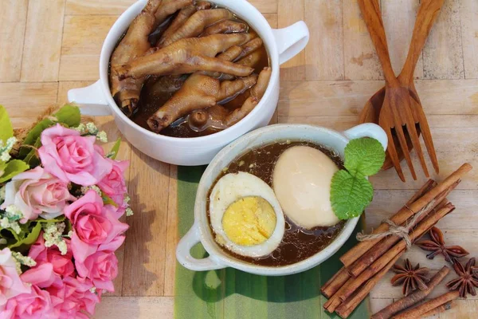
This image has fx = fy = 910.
<question>Would the white ceramic bowl at column 229, row 157 make it through a 2 inches-wide passage? True or false?</question>
<answer>False</answer>
<question>How long do you think the cinnamon stick at column 405, row 214 is? Tell me briefly.</question>
<answer>Probably 4.1 inches.</answer>
<question>What gripper opening do I need for the boiled egg at column 305, row 186? Answer in a sentence.</question>
<answer>I'd say 1.7 inches.</answer>
<question>The cinnamon stick at column 405, row 214: how wide? Tell me briefly.</question>
<answer>Around 0.3 inches, I'd say.</answer>
<question>Which measures more along its longest side: the white ceramic bowl at column 229, row 157 or the cooked chicken foot at column 189, row 57? Answer in a sentence.</question>
<answer>bigger is the white ceramic bowl</answer>
